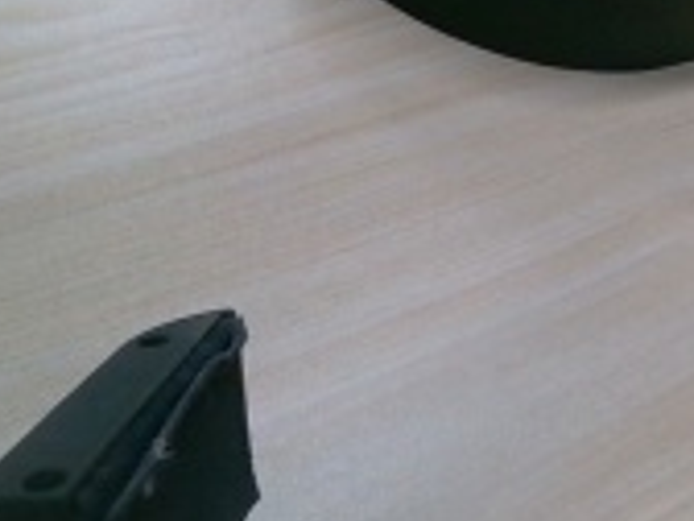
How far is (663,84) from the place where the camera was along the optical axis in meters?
0.227

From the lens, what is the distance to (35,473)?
7.0 cm

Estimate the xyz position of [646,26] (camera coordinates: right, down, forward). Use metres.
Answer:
(0.074, -0.057, 0.215)

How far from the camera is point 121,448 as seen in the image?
2.89 inches

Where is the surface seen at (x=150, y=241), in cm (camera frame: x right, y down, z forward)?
(-3.6, -0.3, 17.5)

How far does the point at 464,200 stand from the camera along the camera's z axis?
0.635ft

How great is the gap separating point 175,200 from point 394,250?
0.143ft

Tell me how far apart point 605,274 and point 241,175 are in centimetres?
7.9

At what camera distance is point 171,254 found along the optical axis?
0.174 m

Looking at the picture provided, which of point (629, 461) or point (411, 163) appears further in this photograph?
point (411, 163)

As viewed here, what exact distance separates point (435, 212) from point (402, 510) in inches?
2.59

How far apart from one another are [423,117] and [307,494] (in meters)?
0.093

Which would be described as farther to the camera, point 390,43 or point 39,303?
point 390,43

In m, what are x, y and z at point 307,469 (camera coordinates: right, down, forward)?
(-0.006, 0.036, 0.154)

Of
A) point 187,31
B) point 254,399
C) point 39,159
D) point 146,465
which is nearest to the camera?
point 146,465

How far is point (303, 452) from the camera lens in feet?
0.510

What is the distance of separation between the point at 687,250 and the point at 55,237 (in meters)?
0.131

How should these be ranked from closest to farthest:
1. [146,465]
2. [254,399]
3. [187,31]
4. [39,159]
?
[146,465], [254,399], [39,159], [187,31]

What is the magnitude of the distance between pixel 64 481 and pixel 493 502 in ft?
0.332

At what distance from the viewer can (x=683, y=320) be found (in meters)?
0.184

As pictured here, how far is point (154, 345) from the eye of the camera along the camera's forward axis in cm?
9.1

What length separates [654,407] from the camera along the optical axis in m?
0.171

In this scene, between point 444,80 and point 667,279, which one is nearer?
point 667,279
